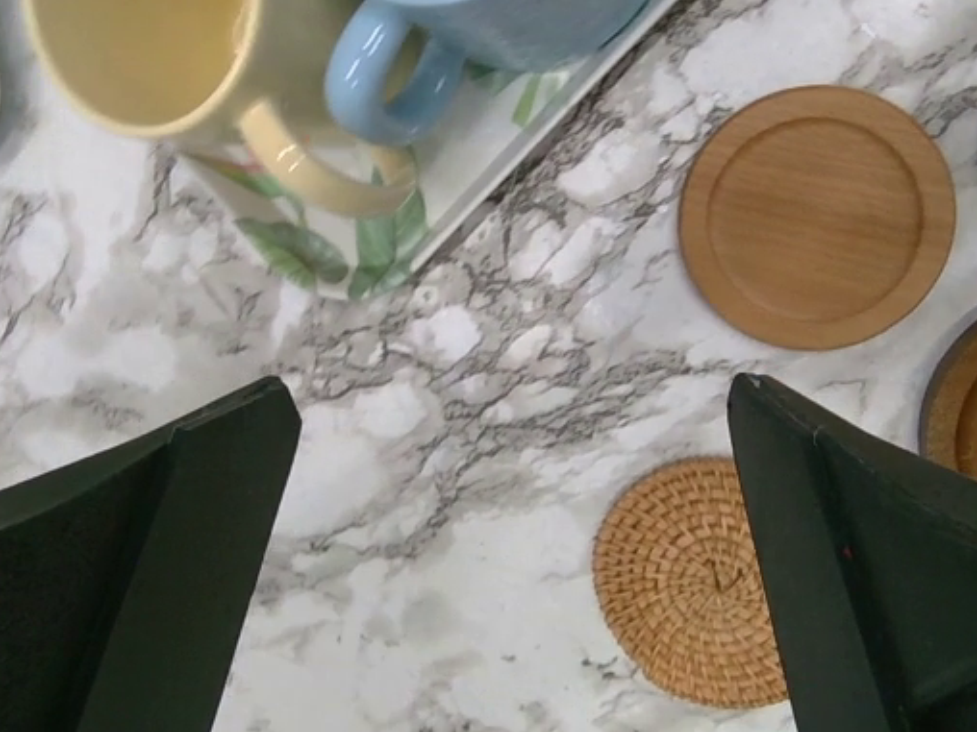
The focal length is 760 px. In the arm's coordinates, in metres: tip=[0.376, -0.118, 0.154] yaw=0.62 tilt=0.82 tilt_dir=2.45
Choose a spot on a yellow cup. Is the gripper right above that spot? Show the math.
Yellow cup: pixel (187, 20)
Going straight down, the gripper lands at: (623, 315)
Offset right in the picture ≈ -0.148 m
Offset up in the picture ≈ 0.107 m
Picture right, in the arm's axes = (cos(yaw), sin(yaw)) = (cos(0.62), sin(0.62)) = (0.814, 0.581)
Picture up, in the arm's axes = (-sin(yaw), cos(yaw)) = (-0.581, 0.814)
Move = offset right × picture right + offset up × picture up = -0.148 × (0.814, 0.581) + 0.107 × (-0.581, 0.814) = (-0.183, 0.001) m
Goal = tip + move = (0.376, -0.118) + (-0.183, 0.001) = (0.193, -0.117) m
Length of the move = √((-0.183)² + 0.001²) = 0.183 m
Lined up (within 0.02 m)? 0.183 ≥ 0.02, so no
